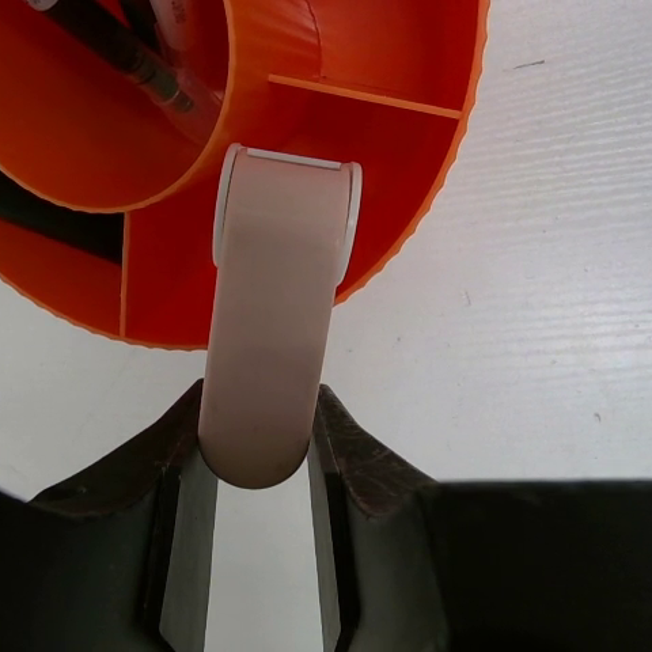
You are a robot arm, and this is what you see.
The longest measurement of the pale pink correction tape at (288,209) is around 6.7 cm.
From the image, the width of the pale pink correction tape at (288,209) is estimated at 2.2 cm.
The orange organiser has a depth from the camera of 17.3 cm.
